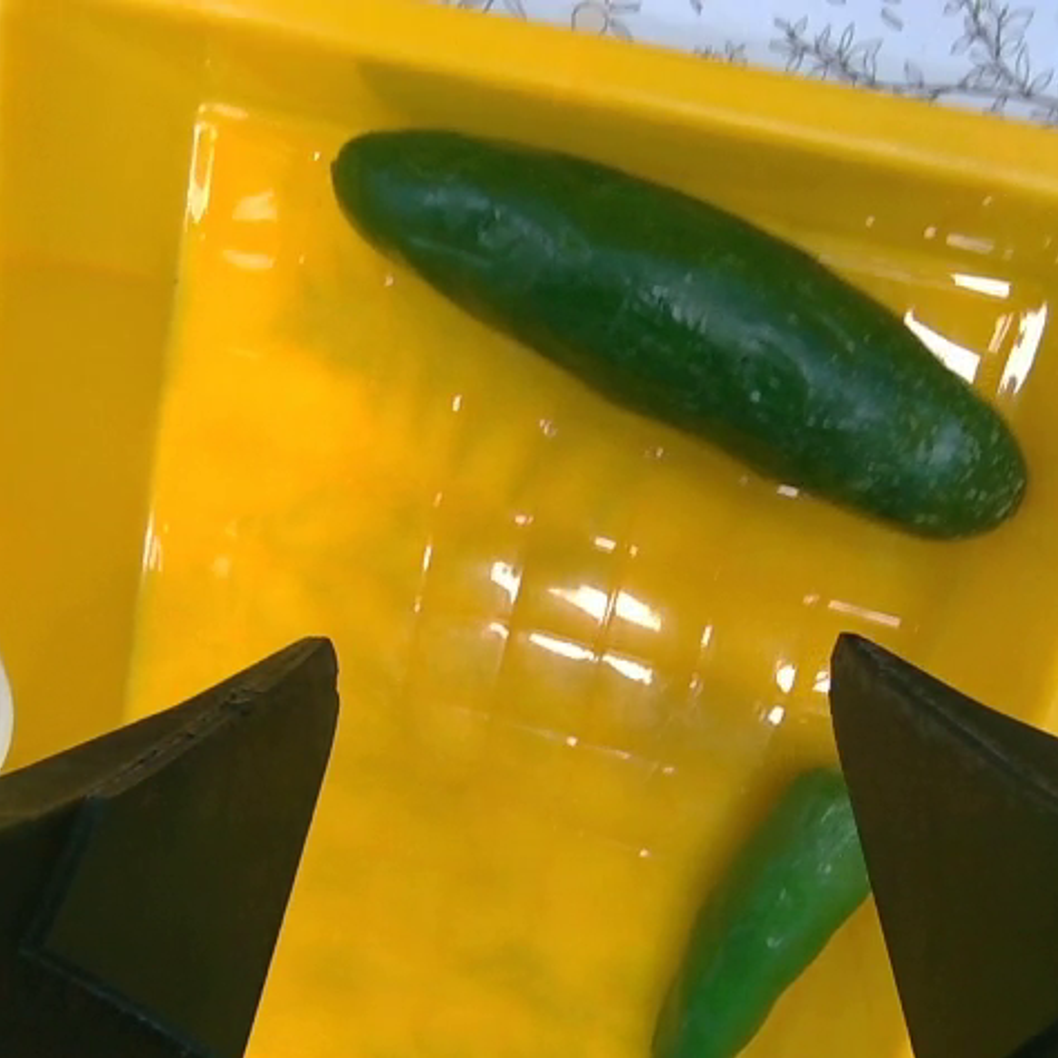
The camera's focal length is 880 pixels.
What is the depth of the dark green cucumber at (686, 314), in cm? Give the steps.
Actual span ~ 16.4 cm
Endpoints: (350, 146), (1022, 482)
Apparent span = sqrt((1022 - 350)**2 + (482 - 146)**2) = 751 px
Depth = focal length * actual span / apparent span = 880 * 16.4 / 751 = 19.2 cm
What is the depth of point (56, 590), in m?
0.219
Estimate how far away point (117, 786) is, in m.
0.083
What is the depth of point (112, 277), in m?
0.212
